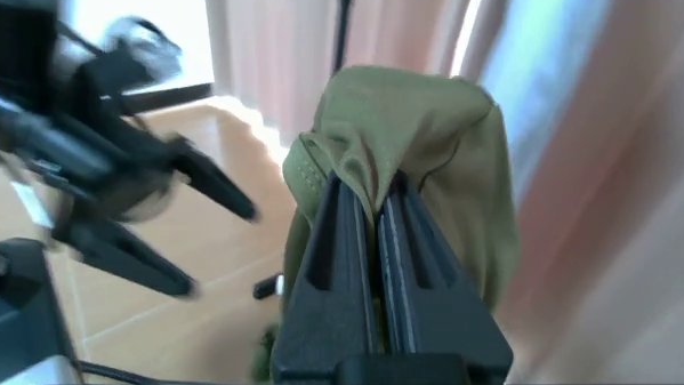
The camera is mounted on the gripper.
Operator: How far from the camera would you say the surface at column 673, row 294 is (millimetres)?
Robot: 470
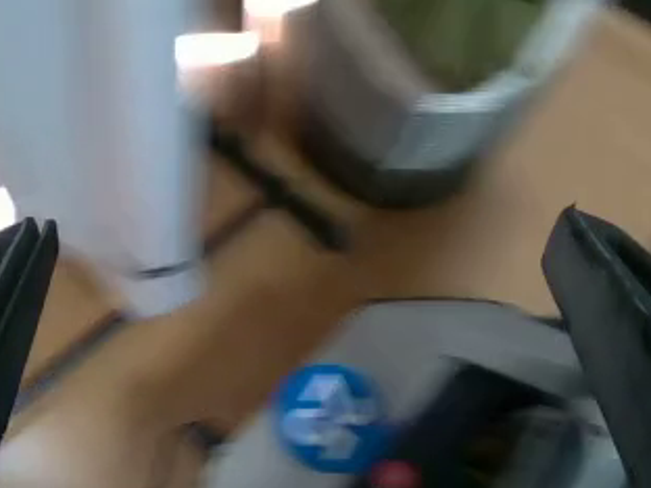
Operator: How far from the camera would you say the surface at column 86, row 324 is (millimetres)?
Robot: 881
